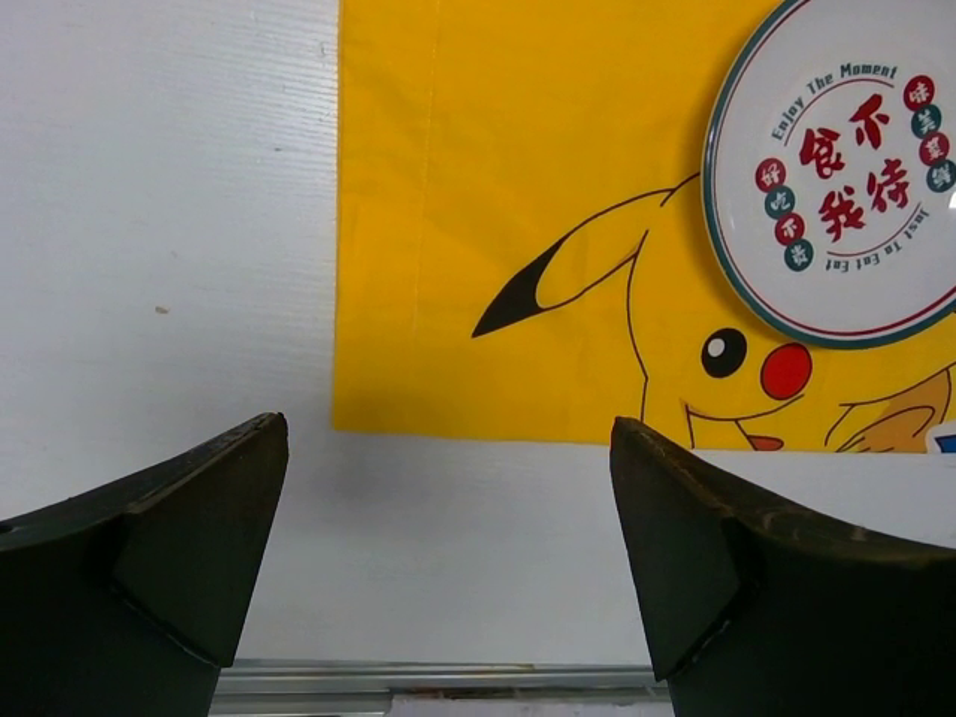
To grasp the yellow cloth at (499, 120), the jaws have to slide right.
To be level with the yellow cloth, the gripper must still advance 20 centimetres.
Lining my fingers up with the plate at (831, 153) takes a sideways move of 21 centimetres to the right.
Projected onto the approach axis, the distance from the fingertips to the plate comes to 21 centimetres.
